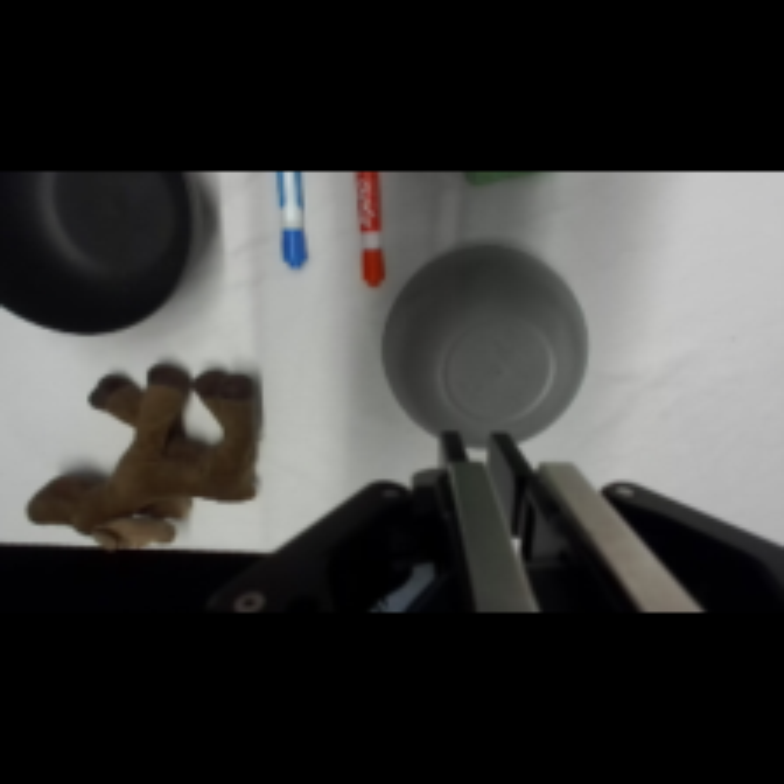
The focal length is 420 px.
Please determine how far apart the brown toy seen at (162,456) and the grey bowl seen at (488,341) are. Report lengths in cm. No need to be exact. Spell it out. twenty-nine centimetres
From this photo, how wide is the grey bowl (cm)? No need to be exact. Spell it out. sixteen centimetres
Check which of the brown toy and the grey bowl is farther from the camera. the brown toy
